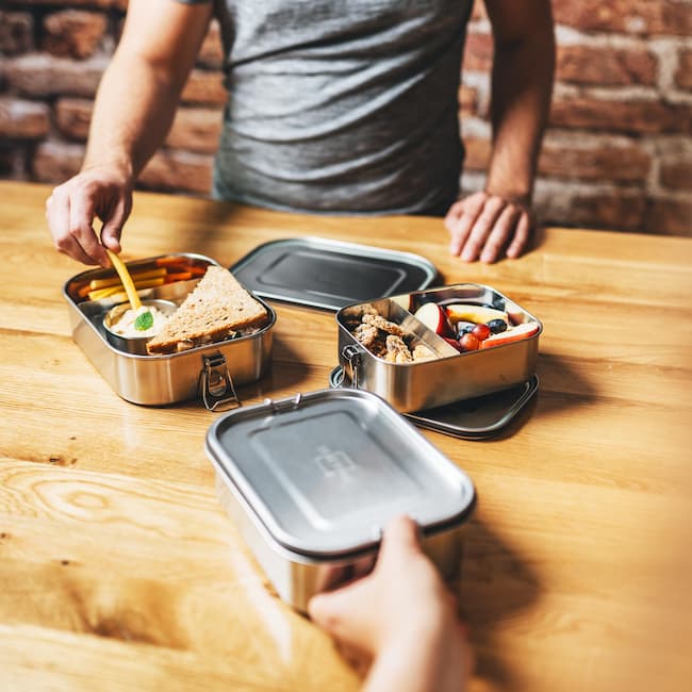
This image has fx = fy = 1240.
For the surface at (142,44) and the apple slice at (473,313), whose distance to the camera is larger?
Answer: The surface at (142,44) is the more distant one.
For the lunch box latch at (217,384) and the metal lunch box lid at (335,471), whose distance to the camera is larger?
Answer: The lunch box latch is the more distant one.
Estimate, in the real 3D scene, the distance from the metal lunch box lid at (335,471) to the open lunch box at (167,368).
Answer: Approximately 7.6 in.
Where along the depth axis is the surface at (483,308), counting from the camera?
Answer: It's 41.2 in away.
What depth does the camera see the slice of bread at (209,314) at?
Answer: Approximately 39.7 in.
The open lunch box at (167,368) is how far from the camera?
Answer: 38.3 in from the camera.
